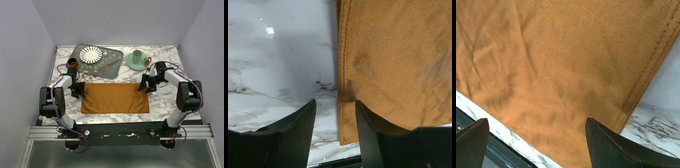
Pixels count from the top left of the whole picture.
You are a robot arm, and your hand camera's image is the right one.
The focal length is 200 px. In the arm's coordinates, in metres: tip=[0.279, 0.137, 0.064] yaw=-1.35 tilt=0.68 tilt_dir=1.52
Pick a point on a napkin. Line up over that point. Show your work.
Napkin: at (532, 40)
Going straight down, the gripper lands at: (571, 89)
Error right in the picture ≈ -0.043 m
Error up in the picture ≈ 0.036 m
Picture right, in the arm's axes = (cos(yaw), sin(yaw)) = (cos(-1.35), sin(-1.35)) = (0.219, -0.976)
Picture up, in the arm's axes = (-sin(yaw), cos(yaw)) = (0.976, 0.219)
Move = error right * picture right + error up * picture up = -0.043 * (0.219, -0.976) + 0.036 * (0.976, 0.219) = (0.026, 0.050) m
Goal = tip + move = (0.279, 0.137) + (0.026, 0.050) = (0.305, 0.187) m
Length of the move = sqrt(0.026^2 + 0.050^2) = 0.056 m
Already lined up (within 0.02 m)? 0.056 >= 0.02, so no
